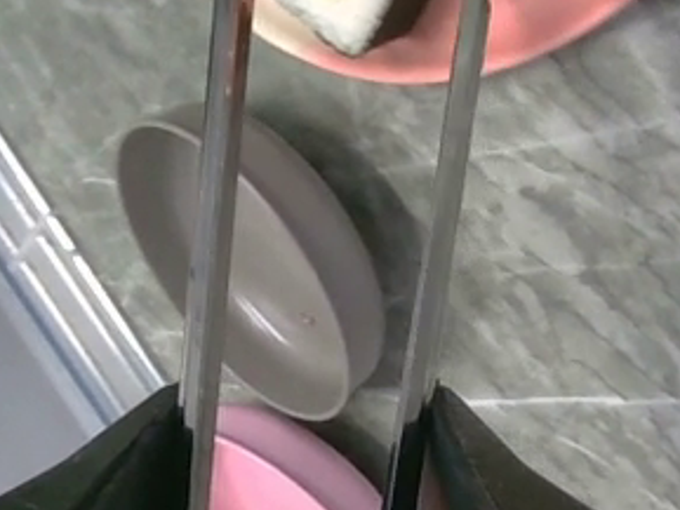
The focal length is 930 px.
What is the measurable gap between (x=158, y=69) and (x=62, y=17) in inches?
2.16

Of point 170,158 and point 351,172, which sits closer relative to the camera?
point 351,172

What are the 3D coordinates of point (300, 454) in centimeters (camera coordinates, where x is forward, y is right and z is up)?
(30.9, -1.4, -6.7)

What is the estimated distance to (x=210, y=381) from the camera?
0.446 feet

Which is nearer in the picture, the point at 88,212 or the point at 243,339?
the point at 243,339

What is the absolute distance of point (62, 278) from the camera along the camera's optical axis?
0.432 m

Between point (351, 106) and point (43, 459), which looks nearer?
point (351, 106)

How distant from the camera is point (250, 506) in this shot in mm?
390

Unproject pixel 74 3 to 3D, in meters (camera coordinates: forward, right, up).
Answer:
(0.346, -0.099, 0.093)

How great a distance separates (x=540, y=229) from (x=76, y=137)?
21.0cm

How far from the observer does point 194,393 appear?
0.439ft

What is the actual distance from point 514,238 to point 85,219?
0.697ft

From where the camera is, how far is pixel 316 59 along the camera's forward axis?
10.23 inches

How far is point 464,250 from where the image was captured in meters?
0.272

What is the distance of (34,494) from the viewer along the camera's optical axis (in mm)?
96

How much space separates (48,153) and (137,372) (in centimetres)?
10.5

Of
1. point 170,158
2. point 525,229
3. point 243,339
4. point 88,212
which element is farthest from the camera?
point 88,212

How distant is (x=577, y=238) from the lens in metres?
0.246

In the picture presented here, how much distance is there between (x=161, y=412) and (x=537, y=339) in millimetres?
161

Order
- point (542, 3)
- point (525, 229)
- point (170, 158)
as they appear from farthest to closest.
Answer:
1. point (170, 158)
2. point (525, 229)
3. point (542, 3)

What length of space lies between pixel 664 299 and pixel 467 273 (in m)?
0.060

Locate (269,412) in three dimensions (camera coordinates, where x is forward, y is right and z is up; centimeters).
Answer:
(32.7, -2.5, -5.6)

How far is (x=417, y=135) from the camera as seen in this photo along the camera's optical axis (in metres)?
0.267
